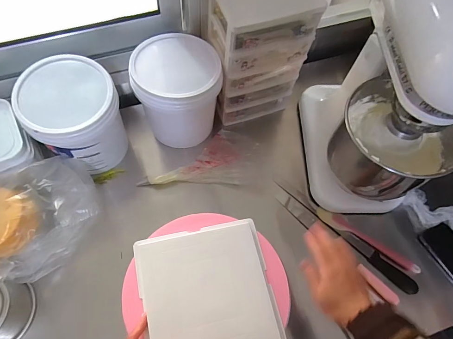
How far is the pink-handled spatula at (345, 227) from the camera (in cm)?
70.1
